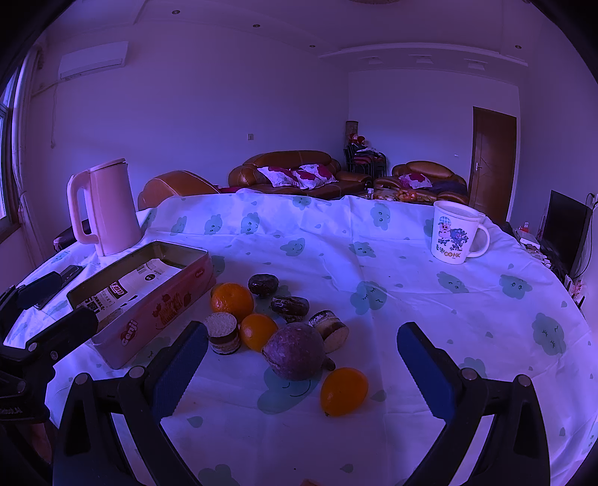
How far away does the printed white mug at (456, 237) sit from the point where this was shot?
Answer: 33 cm.
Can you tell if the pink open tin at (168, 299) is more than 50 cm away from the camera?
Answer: Nope.
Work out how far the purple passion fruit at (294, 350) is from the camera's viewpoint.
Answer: 16 cm.
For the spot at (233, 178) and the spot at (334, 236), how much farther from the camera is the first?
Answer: 220 cm.
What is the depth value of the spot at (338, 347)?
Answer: 21 cm.
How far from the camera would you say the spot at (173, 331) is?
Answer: 22 cm.
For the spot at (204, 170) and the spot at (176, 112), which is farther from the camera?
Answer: The spot at (204, 170).
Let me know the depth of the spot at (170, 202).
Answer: 53 cm.
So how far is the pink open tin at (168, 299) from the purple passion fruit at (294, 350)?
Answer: 17 cm.
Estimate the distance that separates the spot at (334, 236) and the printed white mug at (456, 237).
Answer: 24 cm.
